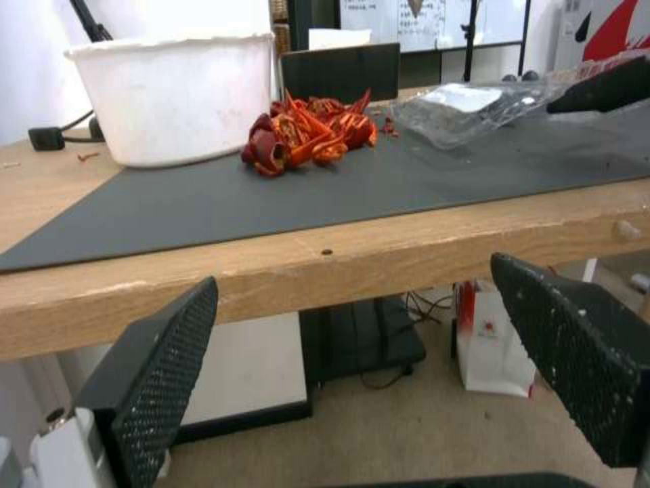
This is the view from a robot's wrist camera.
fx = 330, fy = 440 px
[request] Depth reading at the white bowl at (176, 94)?
[reply] 31.4 cm
[request] How far from the camera would you say point (550, 36) is?
[reply] 264.9 cm
[request] From the camera, how far is point (231, 208)?
[reply] 23.1 cm
[request] Which is closer to where the photo was taken from, point (184, 245) or point (248, 393)?
[reply] point (184, 245)
